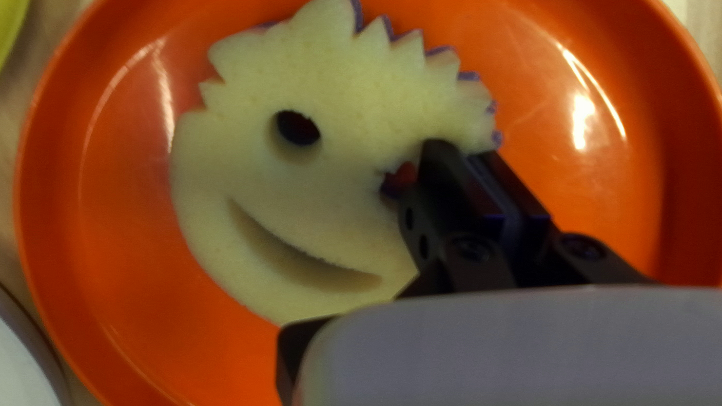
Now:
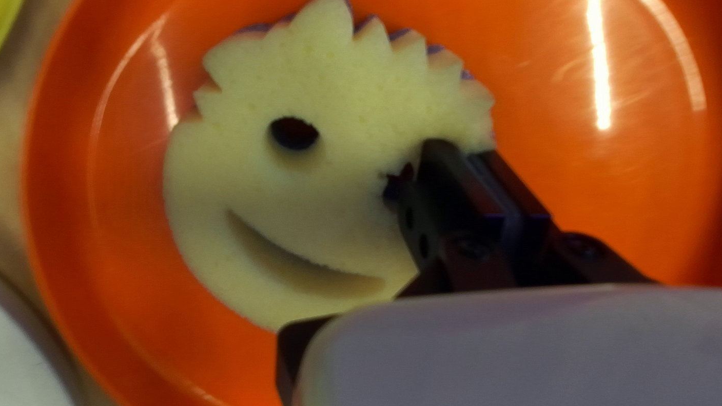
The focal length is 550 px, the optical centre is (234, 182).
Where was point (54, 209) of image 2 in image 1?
[45, 221]
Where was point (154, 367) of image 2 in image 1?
[137, 370]
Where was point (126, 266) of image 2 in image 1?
[112, 275]
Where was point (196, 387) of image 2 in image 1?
[175, 390]
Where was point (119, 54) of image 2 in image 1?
[111, 81]
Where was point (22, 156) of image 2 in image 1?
[17, 174]
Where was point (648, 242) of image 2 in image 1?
hidden
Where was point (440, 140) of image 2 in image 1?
on the gripper
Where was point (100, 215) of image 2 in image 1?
[89, 227]
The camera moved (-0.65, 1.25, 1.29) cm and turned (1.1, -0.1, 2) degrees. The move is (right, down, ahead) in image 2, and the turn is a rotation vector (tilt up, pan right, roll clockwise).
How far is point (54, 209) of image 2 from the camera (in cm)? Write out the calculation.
In image 1: (45, 221)
Lens distortion: small
Corrected for the turn = (45, 221) rotated by (-1.1, 0.1, -2) degrees = (47, 238)
Disparity in y = 238 - 209 = 29 px
Pixels from centre = 238 - 182 = 56 px
Depth = (focal length * move down - pixels from centre * move ahead) / disparity = (550 * 1.25 - 56 * 1.29) / 29 = (687.5 - 72.24) / 29 = 615.26 / 29 = 21.2 cm
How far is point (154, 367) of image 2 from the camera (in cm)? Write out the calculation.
In image 1: (137, 370)
Lens distortion: small
Corrected for the turn = (137, 370) rotated by (-1.1, 0.1, -2) degrees = (144, 385)
Disparity in y = 385 - 367 = 18 px
Pixels from centre = 385 - 182 = 203 px
Depth = (focal length * move down - pixels from centre * move ahead) / disparity = (550 * 1.25 - 203 * 1.29) / 18 = (687.5 - 261.87) / 18 = 425.63 / 18 = 23.6 cm
